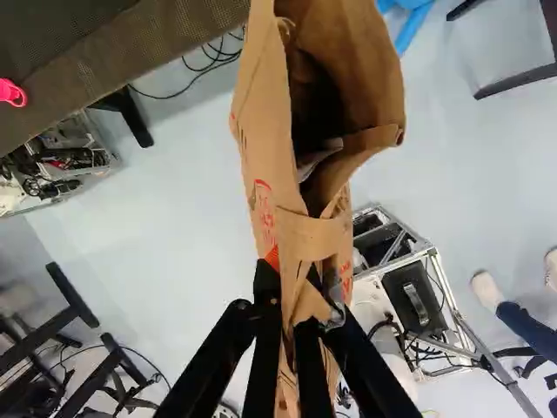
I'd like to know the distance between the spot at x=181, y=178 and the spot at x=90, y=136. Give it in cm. 47.6 centimetres.
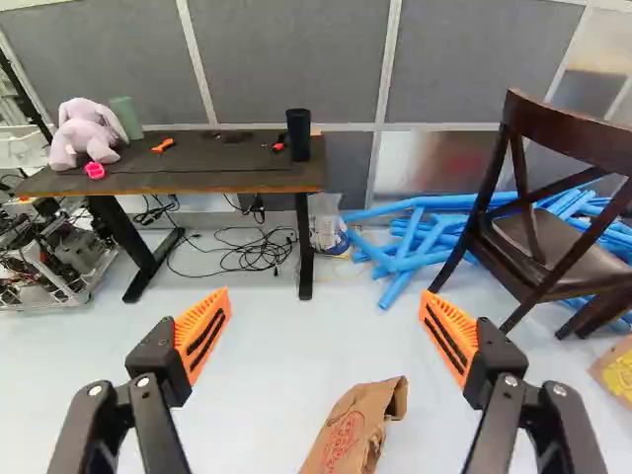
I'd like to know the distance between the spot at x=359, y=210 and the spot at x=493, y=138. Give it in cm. 82.2 centimetres.
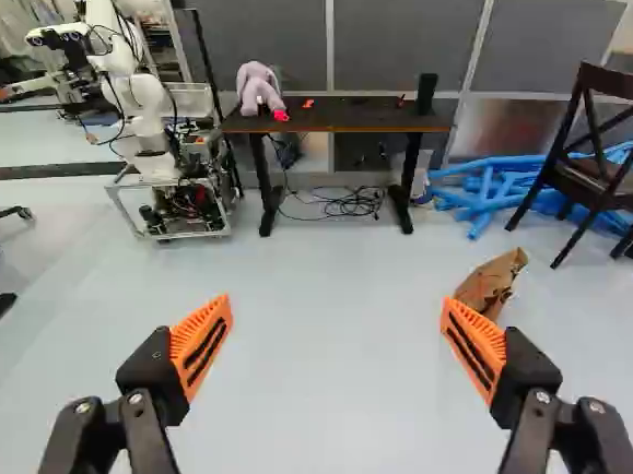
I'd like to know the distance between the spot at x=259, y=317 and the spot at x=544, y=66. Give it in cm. 218.5 centimetres.
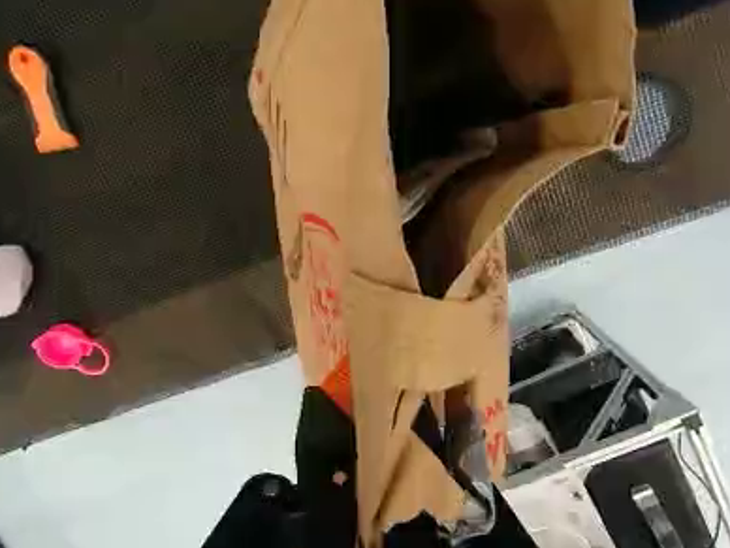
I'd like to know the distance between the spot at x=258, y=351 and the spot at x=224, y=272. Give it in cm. 10.4 centimetres.
